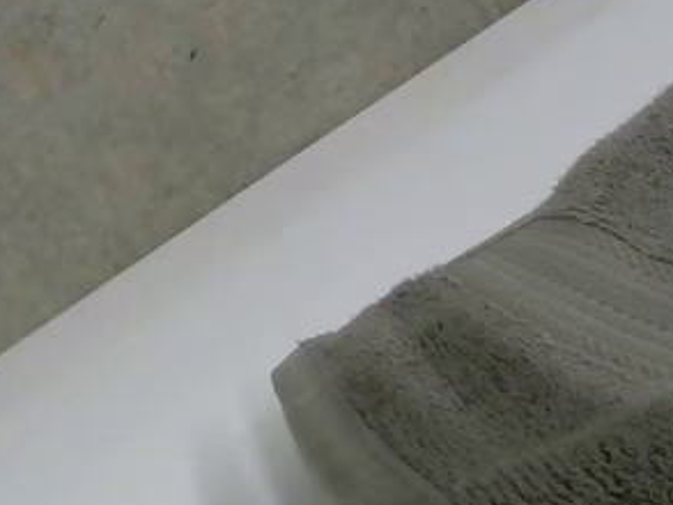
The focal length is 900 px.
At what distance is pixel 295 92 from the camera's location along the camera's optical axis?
65.3 cm

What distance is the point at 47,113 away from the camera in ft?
2.019

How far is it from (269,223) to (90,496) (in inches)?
9.21

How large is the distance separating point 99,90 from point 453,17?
0.861 ft

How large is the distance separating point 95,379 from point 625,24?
0.340 meters

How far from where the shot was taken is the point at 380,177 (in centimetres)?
49.4

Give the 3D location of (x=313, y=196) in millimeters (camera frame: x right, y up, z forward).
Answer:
(-13, 34, 538)

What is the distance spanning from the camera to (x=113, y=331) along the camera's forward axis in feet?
1.728

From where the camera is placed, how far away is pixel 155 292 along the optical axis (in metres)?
0.551

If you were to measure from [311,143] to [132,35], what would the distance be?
0.482 feet

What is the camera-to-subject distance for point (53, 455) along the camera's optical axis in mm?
403

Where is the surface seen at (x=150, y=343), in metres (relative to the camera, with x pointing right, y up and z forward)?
(-0.095, -0.047, 0.468)

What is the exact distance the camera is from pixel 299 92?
25.73 inches

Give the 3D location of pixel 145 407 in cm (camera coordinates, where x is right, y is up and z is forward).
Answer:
(-8.1, -6.6, 39.0)

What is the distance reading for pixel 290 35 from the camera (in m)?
0.643

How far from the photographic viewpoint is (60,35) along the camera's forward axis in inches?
23.86

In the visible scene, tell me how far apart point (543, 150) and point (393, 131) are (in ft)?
0.605
